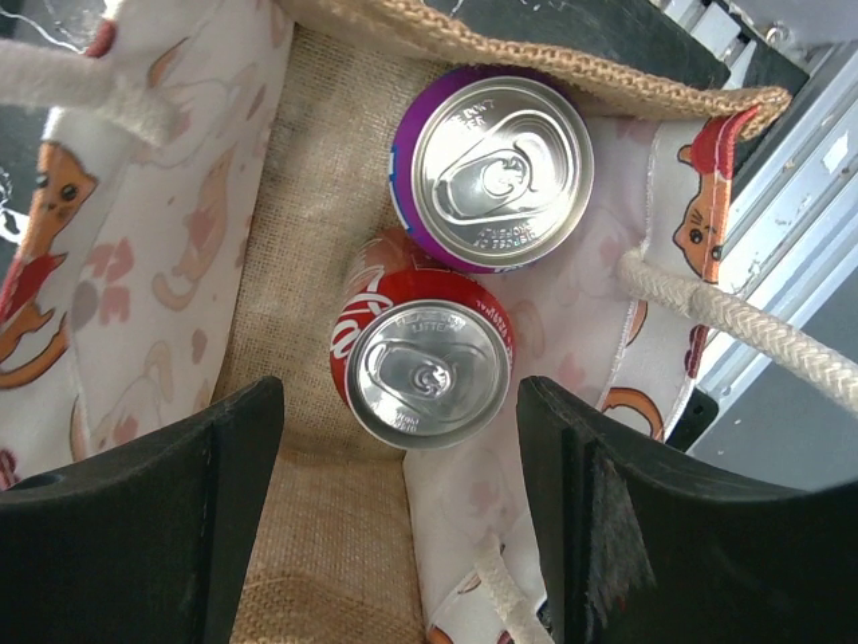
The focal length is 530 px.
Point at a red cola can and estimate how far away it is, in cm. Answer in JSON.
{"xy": [421, 341], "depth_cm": 16.7}
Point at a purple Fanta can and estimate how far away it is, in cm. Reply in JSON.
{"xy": [492, 150], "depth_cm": 14.9}
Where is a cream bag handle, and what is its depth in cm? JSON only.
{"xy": [40, 77], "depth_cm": 8.8}
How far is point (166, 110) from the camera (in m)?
0.12
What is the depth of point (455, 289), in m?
0.17
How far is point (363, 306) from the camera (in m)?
0.17
